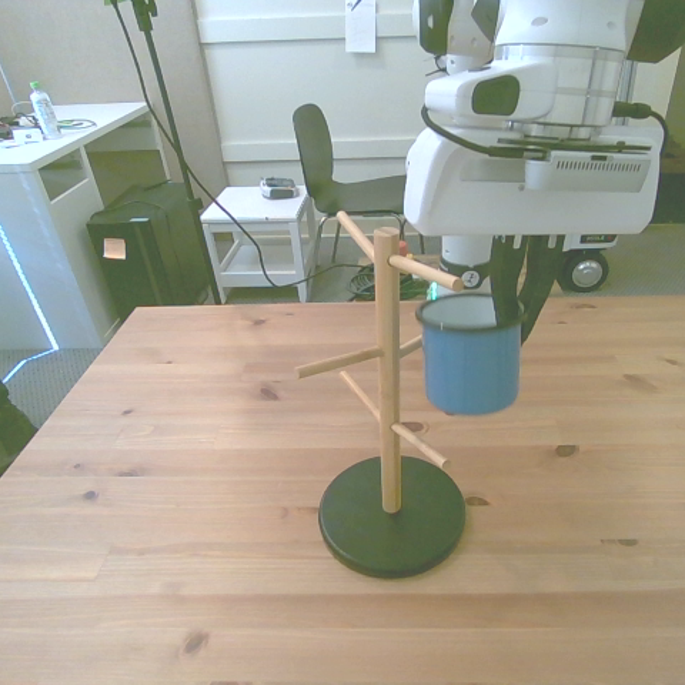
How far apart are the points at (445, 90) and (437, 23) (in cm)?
47.5
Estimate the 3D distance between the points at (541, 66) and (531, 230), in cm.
11.9
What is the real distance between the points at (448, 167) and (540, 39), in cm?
9.5
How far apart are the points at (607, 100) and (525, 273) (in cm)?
13.3
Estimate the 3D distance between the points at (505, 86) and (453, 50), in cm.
51.7
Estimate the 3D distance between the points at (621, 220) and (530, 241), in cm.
7.5
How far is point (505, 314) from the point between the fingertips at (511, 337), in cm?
2.9
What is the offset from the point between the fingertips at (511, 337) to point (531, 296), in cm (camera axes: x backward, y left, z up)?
2.6, -1.0, 3.3
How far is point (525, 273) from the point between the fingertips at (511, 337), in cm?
6.2
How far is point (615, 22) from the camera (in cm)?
35.4
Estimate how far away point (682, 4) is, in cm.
40.8
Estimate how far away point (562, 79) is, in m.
0.357
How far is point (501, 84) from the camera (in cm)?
35.7
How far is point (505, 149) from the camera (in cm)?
38.9
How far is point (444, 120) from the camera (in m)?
0.390
